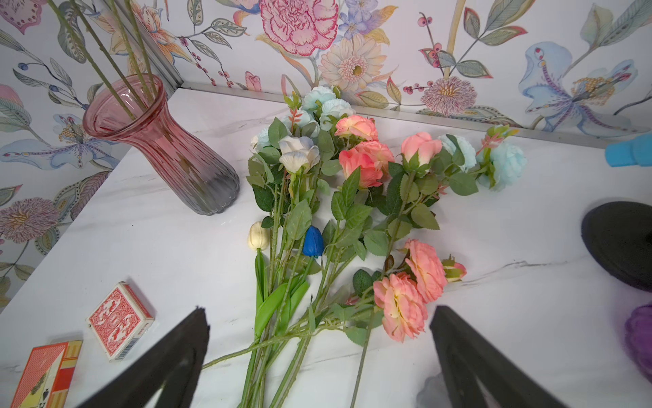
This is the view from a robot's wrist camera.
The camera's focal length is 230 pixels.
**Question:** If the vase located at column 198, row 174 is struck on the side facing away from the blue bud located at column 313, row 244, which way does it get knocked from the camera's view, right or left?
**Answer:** right

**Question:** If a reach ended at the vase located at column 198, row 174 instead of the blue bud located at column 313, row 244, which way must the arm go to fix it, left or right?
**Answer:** right

